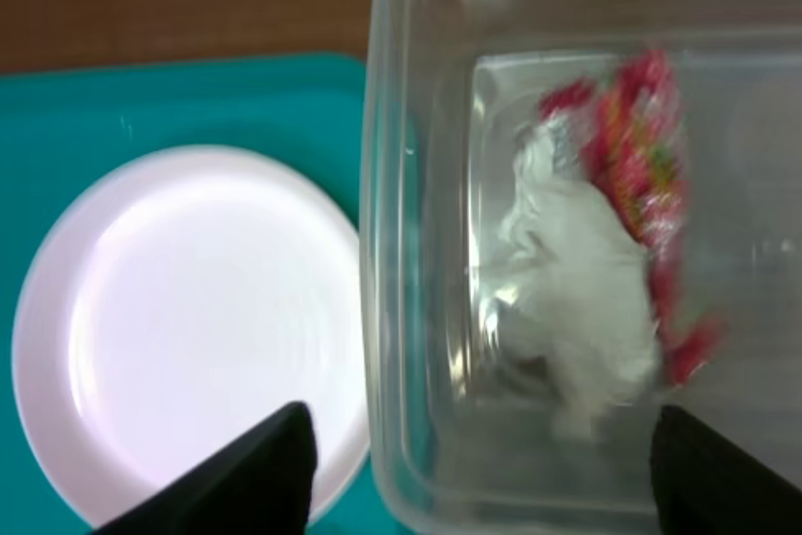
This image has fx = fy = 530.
Sorting the image centre and the large white plate at pixel (187, 315) by x descending, which comes first, the object or the centre?
Answer:
the centre
After a quarter turn to the left, which edge would the white tissue be closer to, the top or bottom?
Answer:
top
